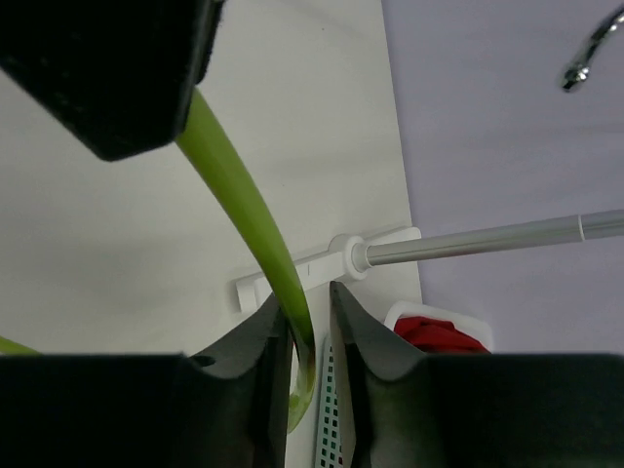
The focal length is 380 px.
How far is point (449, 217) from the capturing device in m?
0.618

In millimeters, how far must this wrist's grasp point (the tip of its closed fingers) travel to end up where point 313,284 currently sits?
257

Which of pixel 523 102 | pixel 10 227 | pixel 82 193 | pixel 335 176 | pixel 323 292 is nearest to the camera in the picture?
pixel 10 227

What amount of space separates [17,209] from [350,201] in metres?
0.362

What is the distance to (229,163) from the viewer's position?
63mm

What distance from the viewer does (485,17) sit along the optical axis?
0.545 m

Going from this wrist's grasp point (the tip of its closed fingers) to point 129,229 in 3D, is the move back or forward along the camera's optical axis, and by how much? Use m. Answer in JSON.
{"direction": "forward", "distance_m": 0.127}

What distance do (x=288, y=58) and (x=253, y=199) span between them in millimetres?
411

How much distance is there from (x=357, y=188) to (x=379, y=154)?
93 millimetres

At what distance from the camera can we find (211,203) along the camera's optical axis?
13.18 inches

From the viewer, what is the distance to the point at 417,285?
0.648 metres

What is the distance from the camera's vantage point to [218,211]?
34.0cm

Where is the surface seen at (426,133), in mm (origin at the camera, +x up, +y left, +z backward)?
(172, -181, -622)

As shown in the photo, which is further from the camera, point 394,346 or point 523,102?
point 523,102

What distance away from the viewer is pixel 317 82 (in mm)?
472

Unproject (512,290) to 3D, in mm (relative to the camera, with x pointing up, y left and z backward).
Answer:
(-78, -297, -574)

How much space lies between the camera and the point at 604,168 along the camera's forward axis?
48.5 centimetres

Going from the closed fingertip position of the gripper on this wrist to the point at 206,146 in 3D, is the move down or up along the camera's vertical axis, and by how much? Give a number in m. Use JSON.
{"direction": "up", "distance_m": 0.033}

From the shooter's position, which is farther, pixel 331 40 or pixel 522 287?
pixel 522 287

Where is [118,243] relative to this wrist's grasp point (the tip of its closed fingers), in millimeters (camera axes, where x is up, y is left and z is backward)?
(16, 138, -120)

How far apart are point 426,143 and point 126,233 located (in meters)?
0.497

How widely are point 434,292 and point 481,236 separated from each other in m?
0.303

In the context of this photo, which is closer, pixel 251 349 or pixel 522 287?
pixel 251 349

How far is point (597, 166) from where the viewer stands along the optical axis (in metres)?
0.490

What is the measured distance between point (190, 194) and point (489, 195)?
449 millimetres

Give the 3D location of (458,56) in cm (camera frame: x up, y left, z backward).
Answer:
(27.6, -21.7, -57.5)

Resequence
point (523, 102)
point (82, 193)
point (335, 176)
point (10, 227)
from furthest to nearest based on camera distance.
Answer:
point (523, 102) > point (335, 176) > point (82, 193) > point (10, 227)
